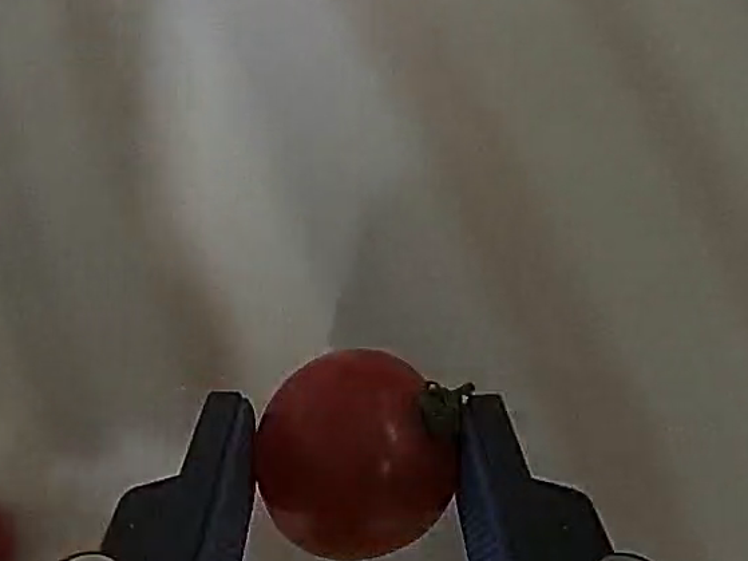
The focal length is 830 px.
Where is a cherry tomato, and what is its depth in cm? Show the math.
Pixel: (353, 471)
Edges: (306, 365), (396, 549)
Span in the image = sqrt((396 - 306)^2 + (549 - 365)^2) = 205 px
Physical span ≈ 2.9 cm
Distance from the camera = focal length * physical span / span in the image = 830 * 2.9 / 205 = 11.7 cm
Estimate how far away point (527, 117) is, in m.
0.14
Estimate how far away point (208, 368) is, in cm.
15.1
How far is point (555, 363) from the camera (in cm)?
13.1
